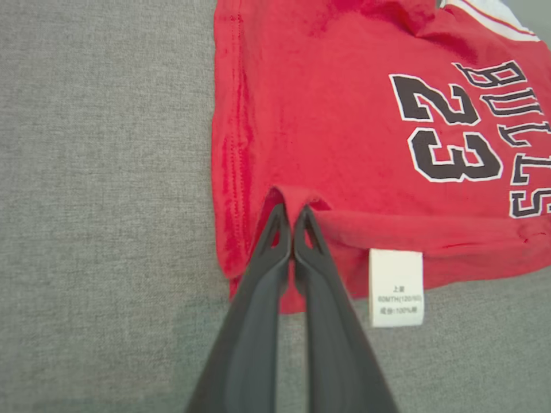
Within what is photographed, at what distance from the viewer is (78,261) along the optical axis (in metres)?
0.130

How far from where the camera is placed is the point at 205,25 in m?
0.187

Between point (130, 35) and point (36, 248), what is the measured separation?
0.135m

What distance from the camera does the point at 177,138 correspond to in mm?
157

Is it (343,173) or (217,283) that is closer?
(217,283)

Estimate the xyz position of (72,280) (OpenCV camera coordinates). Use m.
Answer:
(-0.093, 0.034, 0.128)

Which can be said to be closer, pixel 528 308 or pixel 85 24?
pixel 85 24

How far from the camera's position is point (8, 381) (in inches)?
4.49

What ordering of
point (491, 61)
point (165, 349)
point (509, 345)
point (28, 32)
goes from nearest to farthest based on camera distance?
point (165, 349), point (28, 32), point (509, 345), point (491, 61)

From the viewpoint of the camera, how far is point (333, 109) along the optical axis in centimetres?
19.7

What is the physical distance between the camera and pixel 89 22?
167 mm

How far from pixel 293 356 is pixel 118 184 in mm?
126

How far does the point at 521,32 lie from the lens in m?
0.300

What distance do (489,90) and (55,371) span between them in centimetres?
36.7

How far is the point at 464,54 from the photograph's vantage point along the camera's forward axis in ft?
0.824

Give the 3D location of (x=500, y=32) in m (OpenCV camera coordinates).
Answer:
(0.243, -0.189, 0.280)

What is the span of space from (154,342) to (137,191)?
0.074m

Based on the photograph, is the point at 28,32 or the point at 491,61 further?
the point at 491,61

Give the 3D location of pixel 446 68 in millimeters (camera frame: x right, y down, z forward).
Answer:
(156, -126, 244)

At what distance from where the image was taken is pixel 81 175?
140 mm

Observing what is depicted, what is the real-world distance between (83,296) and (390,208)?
0.178 m

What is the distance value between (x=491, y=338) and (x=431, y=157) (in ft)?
0.431

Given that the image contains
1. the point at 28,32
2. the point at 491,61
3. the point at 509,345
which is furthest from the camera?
the point at 491,61
